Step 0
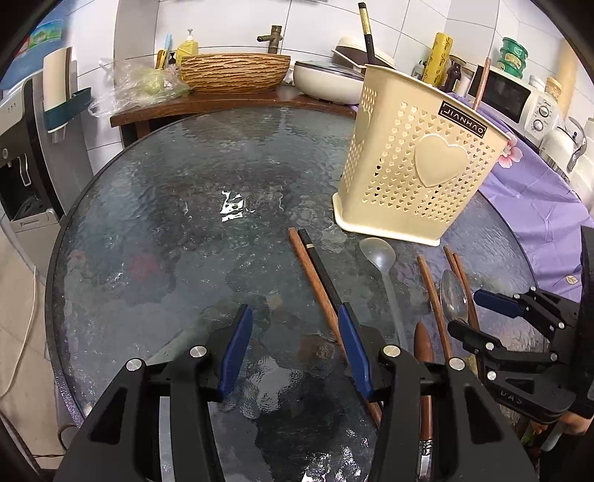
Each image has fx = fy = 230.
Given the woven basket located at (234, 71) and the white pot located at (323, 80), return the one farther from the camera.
white pot
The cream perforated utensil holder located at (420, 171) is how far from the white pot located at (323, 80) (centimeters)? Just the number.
60.2
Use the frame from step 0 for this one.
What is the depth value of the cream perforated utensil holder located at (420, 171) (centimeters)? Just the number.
16.2
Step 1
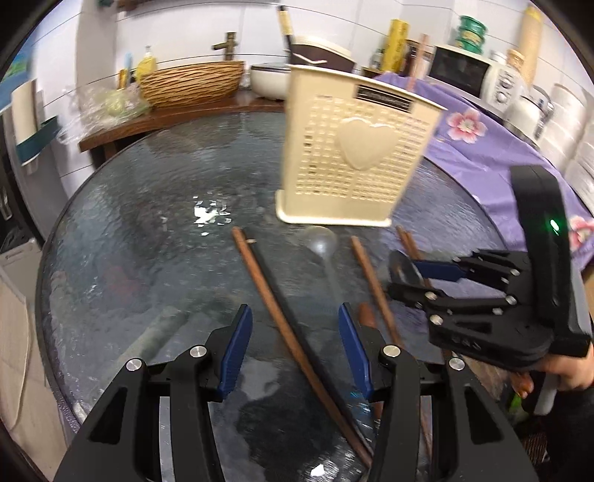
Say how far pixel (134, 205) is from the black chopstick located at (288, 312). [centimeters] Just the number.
23.1
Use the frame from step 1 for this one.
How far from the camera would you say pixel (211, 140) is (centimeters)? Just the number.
37.8
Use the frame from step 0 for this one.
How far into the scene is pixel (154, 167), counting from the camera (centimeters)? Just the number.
25.6
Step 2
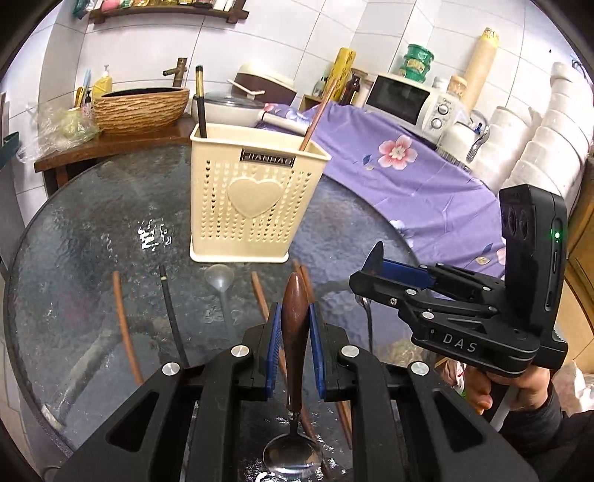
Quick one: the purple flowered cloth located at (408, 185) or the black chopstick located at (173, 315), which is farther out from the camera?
purple flowered cloth
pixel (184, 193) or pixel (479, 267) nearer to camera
pixel (184, 193)
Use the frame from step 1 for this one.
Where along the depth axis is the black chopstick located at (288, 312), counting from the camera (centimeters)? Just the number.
17.2
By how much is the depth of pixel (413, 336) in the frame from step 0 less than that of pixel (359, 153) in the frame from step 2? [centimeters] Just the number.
68.7
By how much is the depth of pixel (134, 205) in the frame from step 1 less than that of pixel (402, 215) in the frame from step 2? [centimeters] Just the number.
43.9
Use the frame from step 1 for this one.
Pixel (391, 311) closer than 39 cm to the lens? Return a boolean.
true
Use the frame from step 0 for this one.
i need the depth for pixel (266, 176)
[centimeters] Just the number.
26.9
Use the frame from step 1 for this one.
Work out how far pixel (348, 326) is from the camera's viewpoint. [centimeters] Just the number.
9.5
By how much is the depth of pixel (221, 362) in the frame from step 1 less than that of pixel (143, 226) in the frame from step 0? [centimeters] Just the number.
11.6
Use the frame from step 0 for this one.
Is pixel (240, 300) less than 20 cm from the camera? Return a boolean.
true
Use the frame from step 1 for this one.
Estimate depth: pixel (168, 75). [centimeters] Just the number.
43.0
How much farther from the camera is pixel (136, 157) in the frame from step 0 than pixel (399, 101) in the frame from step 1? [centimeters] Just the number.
13.0
